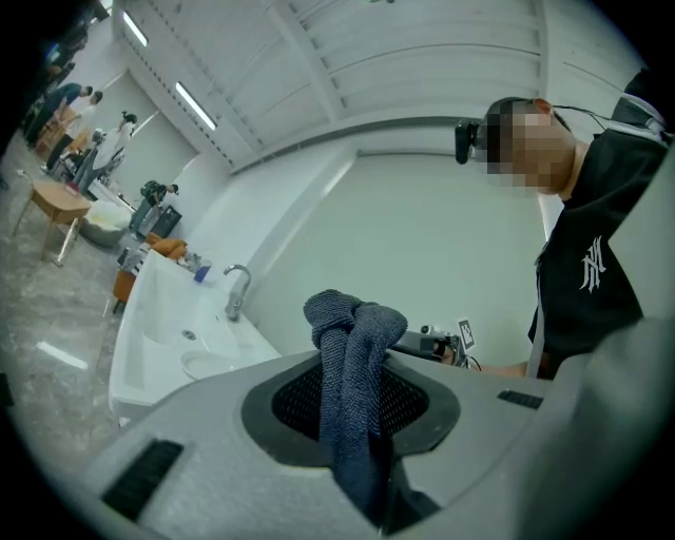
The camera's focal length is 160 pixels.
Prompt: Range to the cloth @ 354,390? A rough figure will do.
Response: 7 cm

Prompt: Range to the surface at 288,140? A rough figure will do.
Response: 214 cm

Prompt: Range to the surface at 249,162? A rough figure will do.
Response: 290 cm

